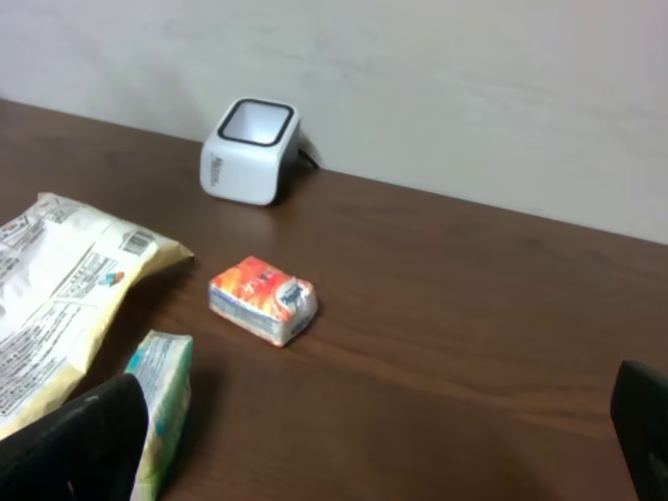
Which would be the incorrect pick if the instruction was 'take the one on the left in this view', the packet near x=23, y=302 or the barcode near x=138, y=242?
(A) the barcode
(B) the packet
A
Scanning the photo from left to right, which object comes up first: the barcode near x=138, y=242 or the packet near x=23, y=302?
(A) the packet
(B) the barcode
A
